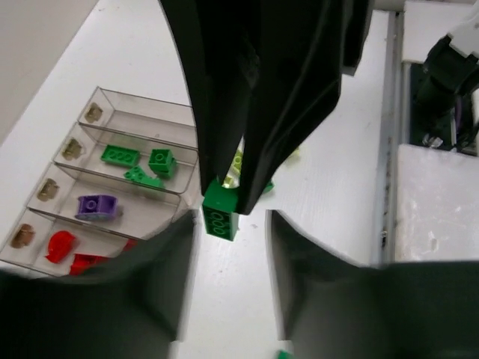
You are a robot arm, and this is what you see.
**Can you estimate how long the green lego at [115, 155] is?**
2.7 inches.

